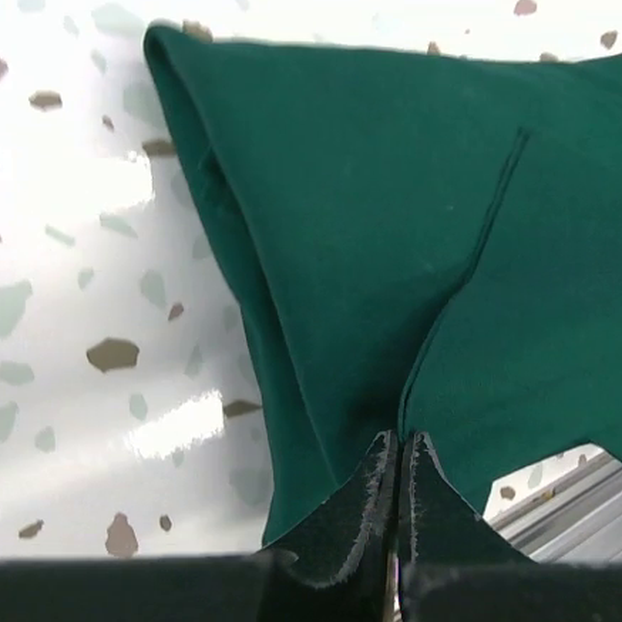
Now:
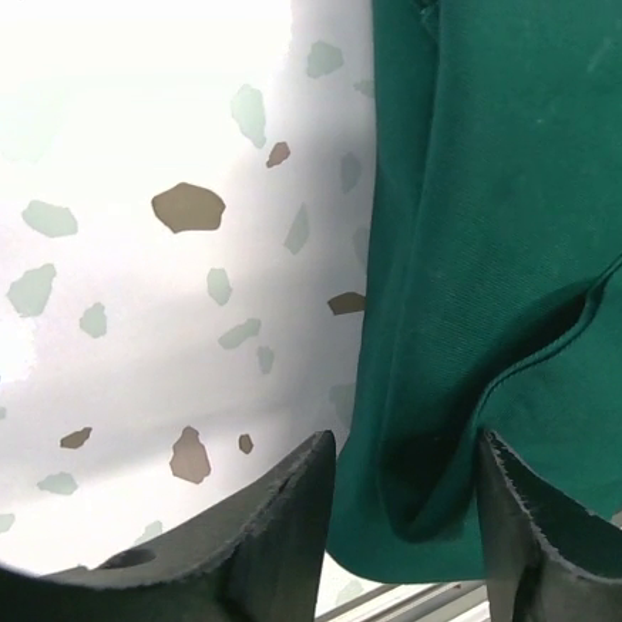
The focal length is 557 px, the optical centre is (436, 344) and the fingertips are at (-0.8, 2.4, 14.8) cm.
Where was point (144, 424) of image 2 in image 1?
[86, 513]
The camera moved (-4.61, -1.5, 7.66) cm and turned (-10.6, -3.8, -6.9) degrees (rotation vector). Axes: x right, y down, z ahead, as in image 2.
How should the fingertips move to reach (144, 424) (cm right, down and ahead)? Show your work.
Same point in image 1: (86, 513)
Lens distortion: small
With the camera's turn undone = (86, 513) rotated by (10.6, 3.8, 6.9) degrees = (135, 364)
Parallax in y = 364 − 424 = -60 px
Pixels from centre = 364 − 344 = 20 px
Depth = (focal length × move down − pixels from centre × move ahead) / parallax = (557 × (-1.5) − 20 × 7.66) / (-60) = (-835.5 − 153.2) / (-60) = -988.7 / (-60) = 16.5 cm
Right of the camera = (x − centre x) × depth / focal length = (144 − 436) × 16.5 / 557 = -8.6 cm
Down from the camera = (y − centre y) × depth / focal length = (424 − 344) × 16.5 / 557 = 2.4 cm
From the fingertips = (right, down, depth) − fingertips = (-8.6, 2.4, 16.5) − (-0.8, 2.4, 14.8) = (-7.8, 0.0, 1.7) cm
Between the fingers? no
